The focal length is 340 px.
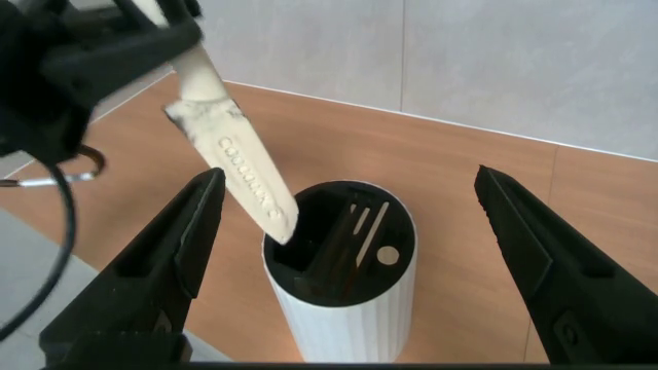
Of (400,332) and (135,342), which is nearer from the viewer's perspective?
(135,342)

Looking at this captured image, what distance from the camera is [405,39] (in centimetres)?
66.7

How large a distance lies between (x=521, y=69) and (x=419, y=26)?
0.20 metres

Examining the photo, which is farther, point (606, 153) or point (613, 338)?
point (606, 153)

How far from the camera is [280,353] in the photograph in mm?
446

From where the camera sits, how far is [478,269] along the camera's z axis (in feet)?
1.60

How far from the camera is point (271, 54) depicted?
0.88 metres

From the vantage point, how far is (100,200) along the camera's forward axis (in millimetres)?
745

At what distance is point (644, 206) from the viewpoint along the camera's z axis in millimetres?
524

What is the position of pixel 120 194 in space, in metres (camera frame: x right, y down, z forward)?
(-0.461, 0.025, 0.747)

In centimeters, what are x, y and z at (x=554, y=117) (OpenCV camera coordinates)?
(43.0, -12.4, 62.5)

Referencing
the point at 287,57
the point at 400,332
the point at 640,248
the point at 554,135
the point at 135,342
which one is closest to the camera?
the point at 135,342

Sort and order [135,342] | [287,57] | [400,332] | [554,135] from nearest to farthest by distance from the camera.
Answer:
[135,342] < [400,332] < [554,135] < [287,57]

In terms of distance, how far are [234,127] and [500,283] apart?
431mm

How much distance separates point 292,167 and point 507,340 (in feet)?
1.59

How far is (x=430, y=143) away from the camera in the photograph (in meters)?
0.70

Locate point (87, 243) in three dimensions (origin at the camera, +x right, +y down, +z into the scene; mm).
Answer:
(-471, 118, 657)

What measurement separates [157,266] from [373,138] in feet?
2.29

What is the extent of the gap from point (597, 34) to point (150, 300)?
67.8 cm

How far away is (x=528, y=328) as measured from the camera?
1.386ft

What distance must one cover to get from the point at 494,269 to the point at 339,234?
1.002 feet

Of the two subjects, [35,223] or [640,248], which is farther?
[35,223]

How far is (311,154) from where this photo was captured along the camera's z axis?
0.74 m
